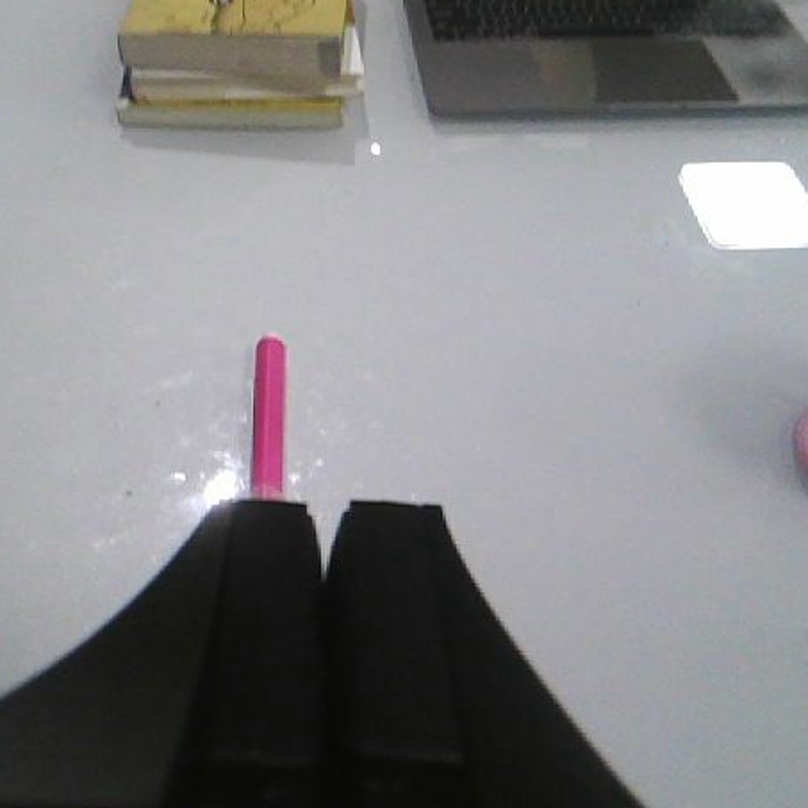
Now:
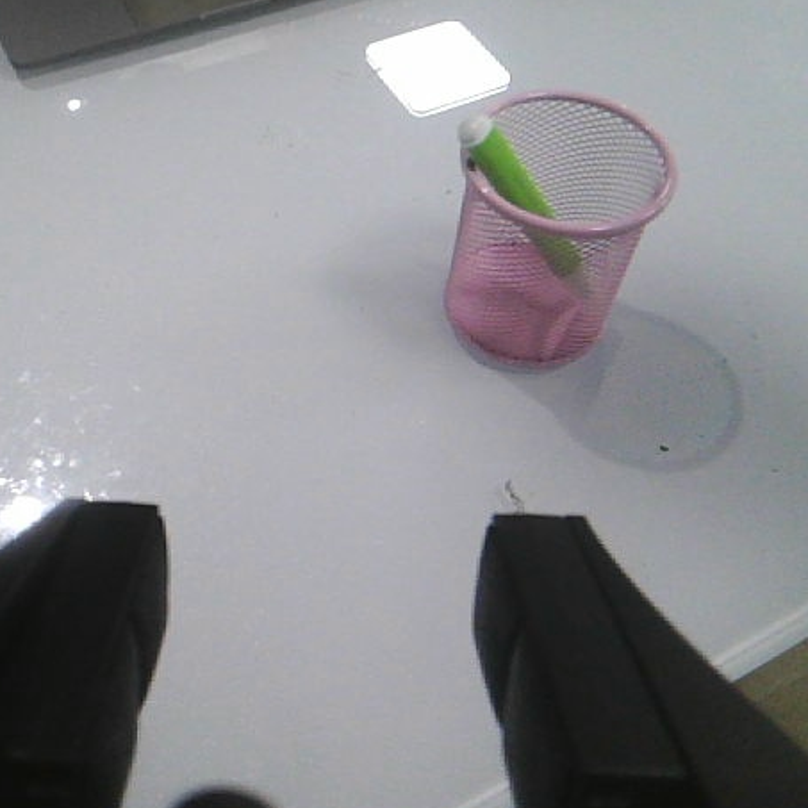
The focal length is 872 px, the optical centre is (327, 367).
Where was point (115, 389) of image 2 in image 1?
[453, 410]
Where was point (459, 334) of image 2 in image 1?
[800, 468]
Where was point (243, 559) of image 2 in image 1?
[536, 601]
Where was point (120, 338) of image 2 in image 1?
[467, 367]
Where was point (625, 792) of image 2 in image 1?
on the gripper
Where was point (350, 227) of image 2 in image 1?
[707, 334]
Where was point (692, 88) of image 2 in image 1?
out of view
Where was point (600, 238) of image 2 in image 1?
out of view
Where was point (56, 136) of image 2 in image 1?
[451, 179]
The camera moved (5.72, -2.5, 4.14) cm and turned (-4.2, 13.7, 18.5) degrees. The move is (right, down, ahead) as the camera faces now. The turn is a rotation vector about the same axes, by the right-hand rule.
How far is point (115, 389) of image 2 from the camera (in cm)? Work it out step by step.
Match in image 1: (453, 410)
Lens distortion: small
With the camera's turn undone = (453, 410) rotated by (4.2, -13.7, -18.5) degrees = (244, 338)
Disparity in x = 244 - 115 = 129 px
Pixels from centre = 244 - 327 = -83 px
Depth = (focal length × move right - pixels from centre × move ahead) / disparity = (872 × 5.72 - (-83) × 4.14) / 129 = (4987.84 - (-343.62)) / 129 = 5331.46 / 129 = 41.3 cm
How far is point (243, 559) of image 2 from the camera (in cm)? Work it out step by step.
Match in image 1: (536, 601)
Lens distortion: small
With the camera's turn undone = (536, 601) rotated by (4.2, -13.7, -18.5) degrees = (375, 486)
Disparity in x = 375 - 243 = 132 px
Pixels from centre = 375 - 327 = 48 px
Depth = (focal length × move right - pixels from centre × move ahead) / disparity = (872 × 5.72 - 48 × 4.14) / 132 = (4987.84 - 198.72) / 132 = 4789.12 / 132 = 36.3 cm
